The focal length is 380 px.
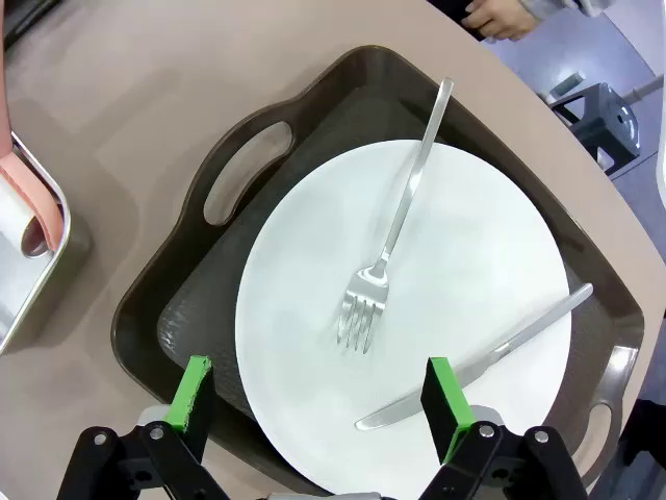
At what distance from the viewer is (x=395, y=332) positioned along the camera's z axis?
0.243m

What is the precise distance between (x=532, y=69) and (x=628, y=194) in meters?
0.877

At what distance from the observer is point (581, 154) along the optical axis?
324 mm

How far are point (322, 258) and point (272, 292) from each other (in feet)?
0.122

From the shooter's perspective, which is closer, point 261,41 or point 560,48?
point 261,41

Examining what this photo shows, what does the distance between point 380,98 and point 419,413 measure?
9.32 inches

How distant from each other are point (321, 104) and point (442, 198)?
0.110m

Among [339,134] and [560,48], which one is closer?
[339,134]

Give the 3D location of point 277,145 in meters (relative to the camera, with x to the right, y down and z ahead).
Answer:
(-0.040, -0.079, 0.258)

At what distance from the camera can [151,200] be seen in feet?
0.774

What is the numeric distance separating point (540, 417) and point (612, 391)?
0.126 meters

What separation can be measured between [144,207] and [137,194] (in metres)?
0.011

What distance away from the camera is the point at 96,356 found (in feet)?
0.703

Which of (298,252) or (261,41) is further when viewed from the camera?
(261,41)

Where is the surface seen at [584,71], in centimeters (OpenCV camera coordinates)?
(139.3, -103.0, 159.0)

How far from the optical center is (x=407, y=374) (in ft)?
0.791

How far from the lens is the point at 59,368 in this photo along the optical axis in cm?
20.7

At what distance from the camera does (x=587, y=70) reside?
1.600m

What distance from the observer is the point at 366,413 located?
0.233m

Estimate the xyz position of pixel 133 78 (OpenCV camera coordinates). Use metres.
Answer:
(-0.155, -0.138, 0.241)

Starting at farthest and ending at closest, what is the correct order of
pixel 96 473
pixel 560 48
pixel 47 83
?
pixel 560 48 → pixel 47 83 → pixel 96 473

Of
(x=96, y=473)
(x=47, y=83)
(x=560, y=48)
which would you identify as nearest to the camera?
(x=96, y=473)

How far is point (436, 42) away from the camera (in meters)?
0.301
